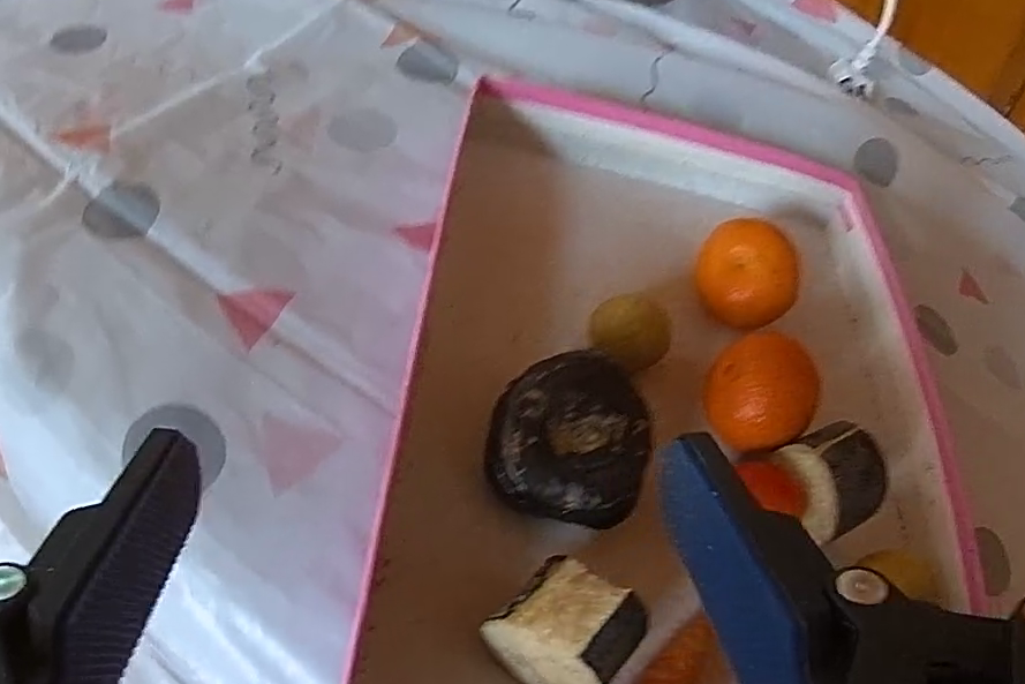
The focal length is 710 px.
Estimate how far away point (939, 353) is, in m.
0.262
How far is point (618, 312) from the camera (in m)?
0.221
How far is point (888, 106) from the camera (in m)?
0.429
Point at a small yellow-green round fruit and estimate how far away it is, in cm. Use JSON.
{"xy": [628, 328], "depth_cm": 21.8}
